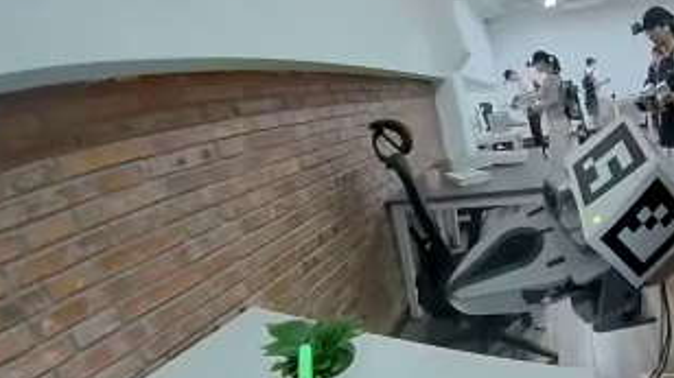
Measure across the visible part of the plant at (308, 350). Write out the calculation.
Real span ≈ 13.0 cm
Endpoints: (263, 350), (353, 350)
Span in pixels = 353 − 263 = 90 px
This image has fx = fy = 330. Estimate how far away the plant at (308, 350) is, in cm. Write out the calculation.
Distance from the camera = focal length × real span ÷ span in pixels = 330 × 13.0 ÷ 90 = 47.7 cm
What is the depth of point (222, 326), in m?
0.903
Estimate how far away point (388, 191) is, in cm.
173.0
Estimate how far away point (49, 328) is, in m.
0.570
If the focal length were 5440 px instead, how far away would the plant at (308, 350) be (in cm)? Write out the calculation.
Distance from the camera = focal length × real span ÷ span in pixels = 5440 × 13.0 ÷ 90 = 785.8 cm
